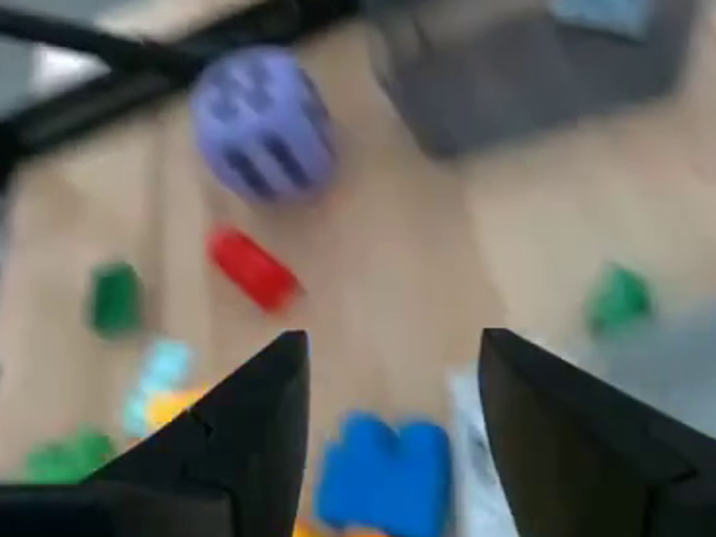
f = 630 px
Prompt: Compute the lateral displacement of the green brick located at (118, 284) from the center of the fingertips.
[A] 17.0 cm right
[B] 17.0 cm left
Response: [B]

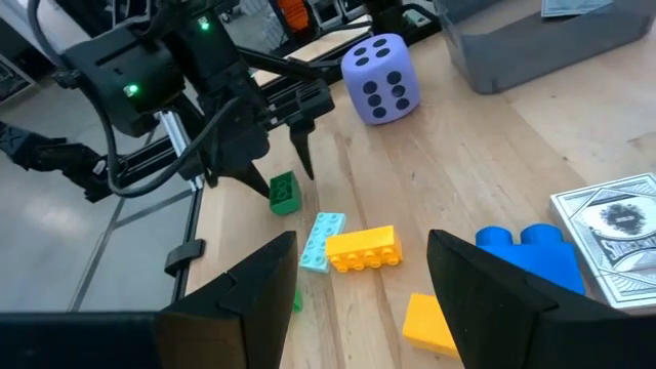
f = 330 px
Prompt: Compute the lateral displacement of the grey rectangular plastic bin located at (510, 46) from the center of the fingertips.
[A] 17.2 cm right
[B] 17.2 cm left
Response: [A]

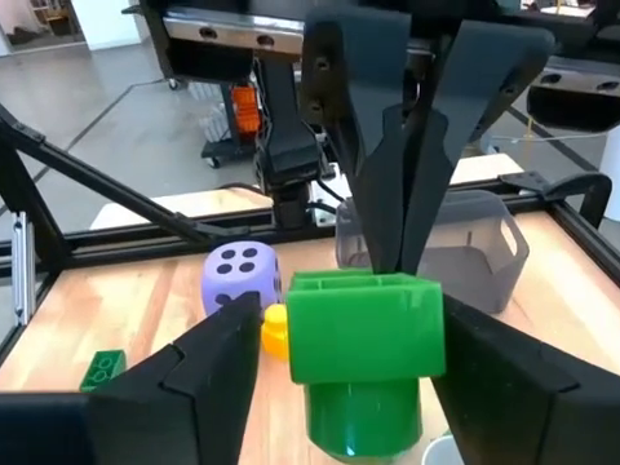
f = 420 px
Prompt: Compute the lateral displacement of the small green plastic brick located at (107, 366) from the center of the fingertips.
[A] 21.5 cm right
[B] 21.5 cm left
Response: [B]

